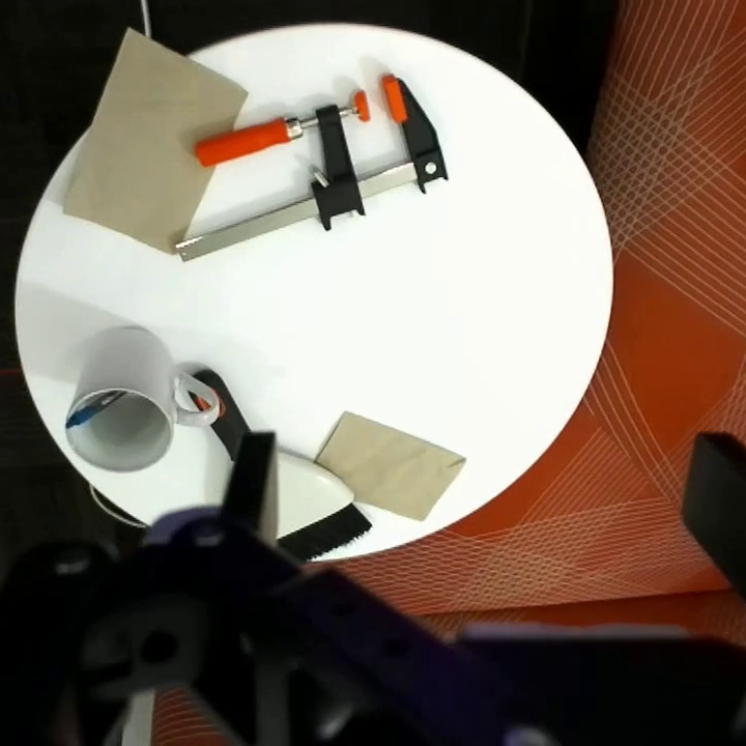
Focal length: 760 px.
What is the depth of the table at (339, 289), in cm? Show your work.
Physical span ≈ 59.3 cm
Opposite edges: (31, 227), (603, 343)
Apparent span = √((603 - 31)² + (343 - 227)²) = 584 px
Distance = focal length × physical span / apparent span = 760 × 59.3 / 584 = 77.2 cm
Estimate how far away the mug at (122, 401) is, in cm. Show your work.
Physical span ≈ 12.1 cm
Opposite edges: (68, 442), (174, 362)
Apparent span = √((174 - 68)² + (442 - 362)²) = 133 px
Distance = focal length × physical span / apparent span = 760 × 12.1 / 133 = 69.1 cm
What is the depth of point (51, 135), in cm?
128.2
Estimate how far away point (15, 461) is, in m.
1.598
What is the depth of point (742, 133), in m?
1.015
